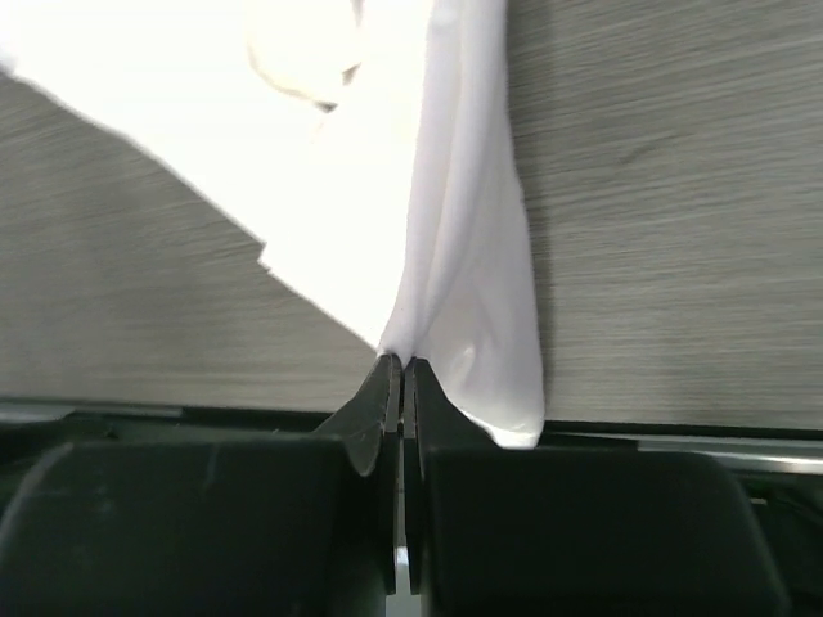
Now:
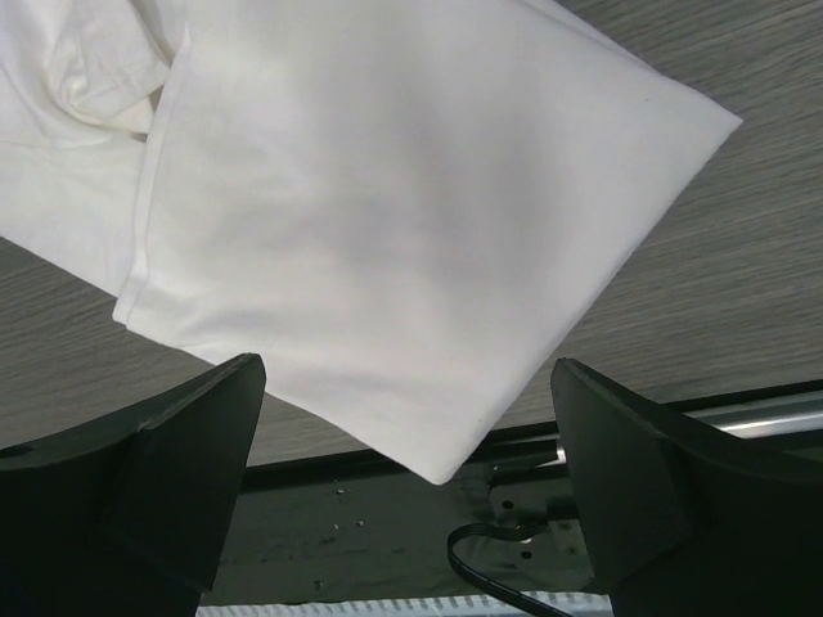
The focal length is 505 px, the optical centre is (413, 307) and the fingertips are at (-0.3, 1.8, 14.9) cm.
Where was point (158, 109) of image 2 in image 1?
[348, 85]
